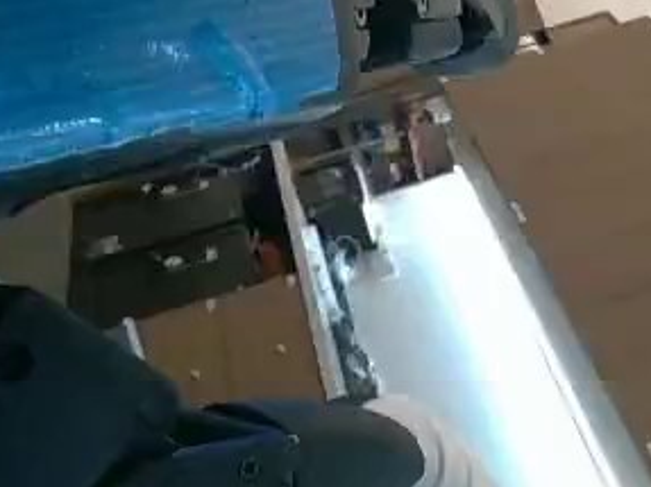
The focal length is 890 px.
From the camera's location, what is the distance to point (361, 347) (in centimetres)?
303.6

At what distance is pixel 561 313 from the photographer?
98.96 inches

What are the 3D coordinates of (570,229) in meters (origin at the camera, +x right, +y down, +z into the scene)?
(0.766, -0.041, 2.754)

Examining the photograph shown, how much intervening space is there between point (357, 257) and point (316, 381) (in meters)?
0.970

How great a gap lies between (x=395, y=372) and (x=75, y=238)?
4.500 ft

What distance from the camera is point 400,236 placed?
3.448 meters

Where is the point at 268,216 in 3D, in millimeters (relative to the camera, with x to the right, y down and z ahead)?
(-203, -95, 3284)

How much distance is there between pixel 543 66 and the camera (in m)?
3.521

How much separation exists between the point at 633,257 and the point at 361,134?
1.674 m

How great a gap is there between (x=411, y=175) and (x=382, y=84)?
0.578 m

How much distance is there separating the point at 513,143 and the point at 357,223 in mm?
693

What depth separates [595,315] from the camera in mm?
2461

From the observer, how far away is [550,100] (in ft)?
10.934

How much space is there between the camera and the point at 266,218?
3.288 m

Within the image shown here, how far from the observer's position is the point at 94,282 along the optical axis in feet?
10.513

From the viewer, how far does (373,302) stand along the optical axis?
3213 millimetres

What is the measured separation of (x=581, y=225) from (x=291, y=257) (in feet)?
3.198

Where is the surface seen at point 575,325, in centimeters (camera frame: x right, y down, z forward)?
(70.0, 22.9, 245.1)
